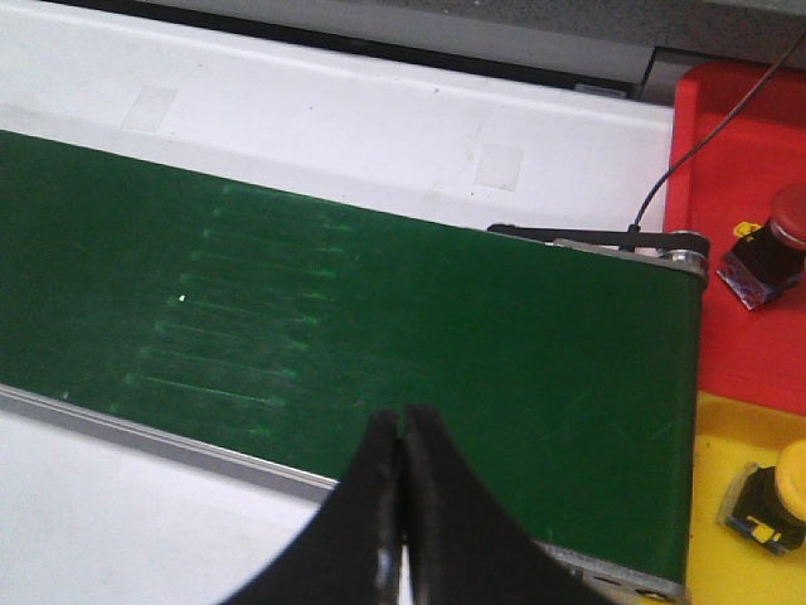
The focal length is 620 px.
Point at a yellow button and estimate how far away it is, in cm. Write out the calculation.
Pixel: (787, 484)
Edges: (790, 444), (790, 511)
Apparent span = 511 - 444 = 67 px
Physical span: about 2.8 cm
Depth = focal length * physical span / apparent span = 620 * 2.8 / 67 = 25.9 cm
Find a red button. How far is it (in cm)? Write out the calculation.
Pixel: (787, 221)
Edges: (786, 187), (786, 243)
Apparent span = 243 - 187 = 56 px
Physical span: about 3.1 cm
Depth = focal length * physical span / apparent span = 620 * 3.1 / 56 = 34.3 cm
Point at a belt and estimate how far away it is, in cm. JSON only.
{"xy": [379, 290], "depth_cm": 32.2}
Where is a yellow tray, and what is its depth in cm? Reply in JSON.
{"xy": [743, 435], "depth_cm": 34.2}
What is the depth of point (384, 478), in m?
0.09
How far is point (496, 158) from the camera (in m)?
0.45
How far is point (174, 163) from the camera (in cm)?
46.5
